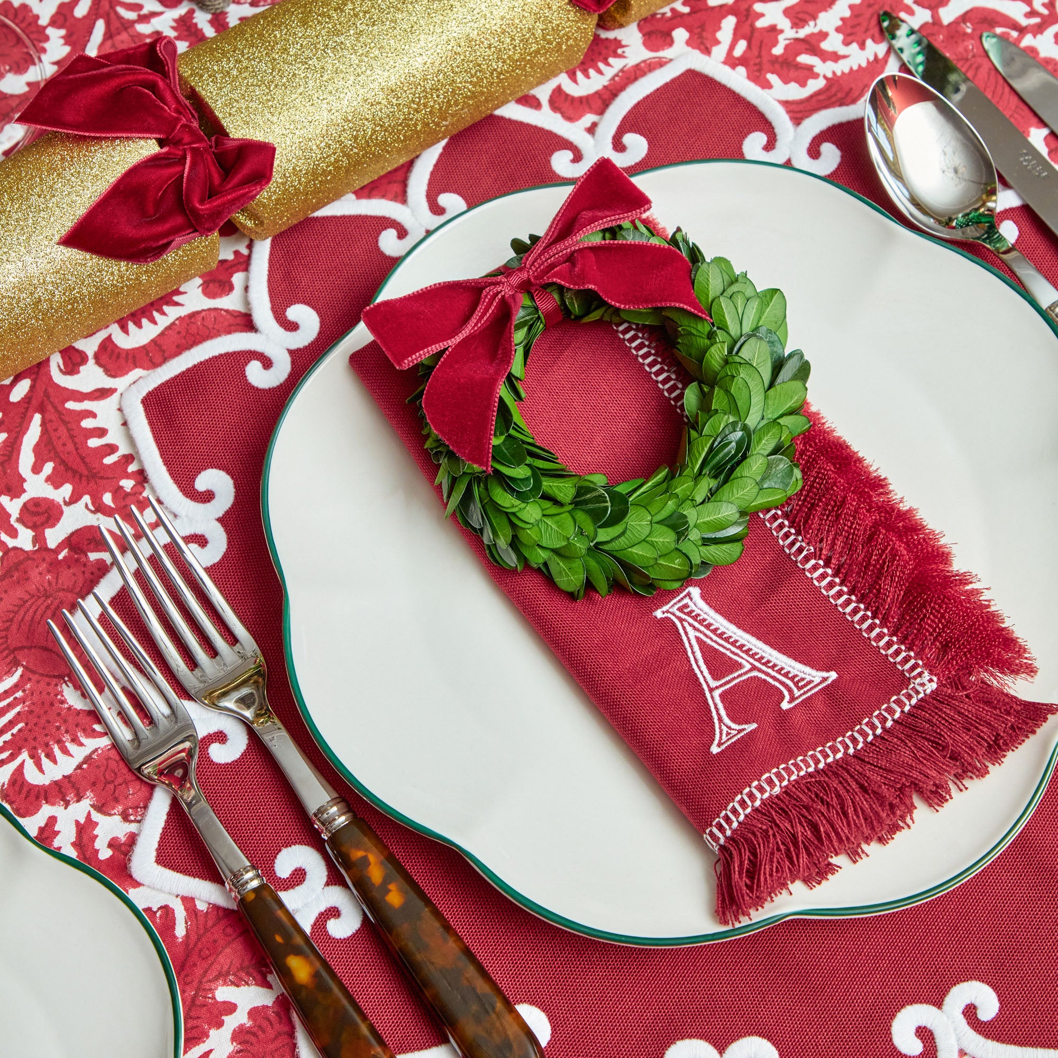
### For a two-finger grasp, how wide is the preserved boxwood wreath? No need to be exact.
About 116mm

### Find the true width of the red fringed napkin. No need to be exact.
About 107mm

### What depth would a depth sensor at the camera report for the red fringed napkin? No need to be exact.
About 388mm

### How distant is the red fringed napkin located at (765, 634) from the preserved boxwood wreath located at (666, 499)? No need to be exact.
About 50mm

